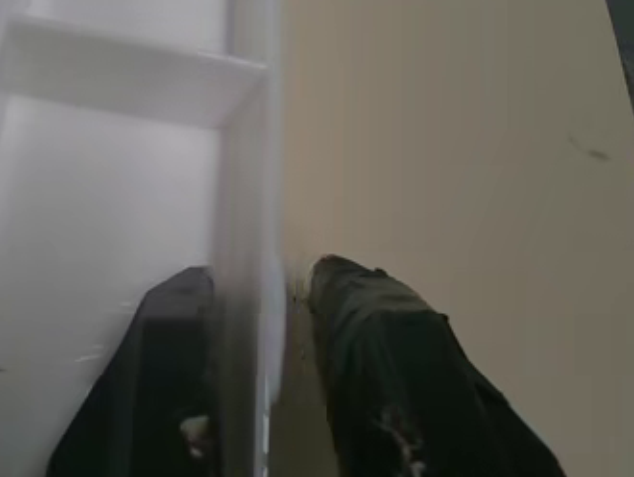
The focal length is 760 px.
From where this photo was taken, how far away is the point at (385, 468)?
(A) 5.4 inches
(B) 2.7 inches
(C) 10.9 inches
B
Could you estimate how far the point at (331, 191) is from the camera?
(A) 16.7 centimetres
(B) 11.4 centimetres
B
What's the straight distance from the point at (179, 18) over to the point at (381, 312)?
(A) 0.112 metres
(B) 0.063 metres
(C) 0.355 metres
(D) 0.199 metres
B
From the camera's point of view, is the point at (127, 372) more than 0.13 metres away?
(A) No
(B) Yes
A
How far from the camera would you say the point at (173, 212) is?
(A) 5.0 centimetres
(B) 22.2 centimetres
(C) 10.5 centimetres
C
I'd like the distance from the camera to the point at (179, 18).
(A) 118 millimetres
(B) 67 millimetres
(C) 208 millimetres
A
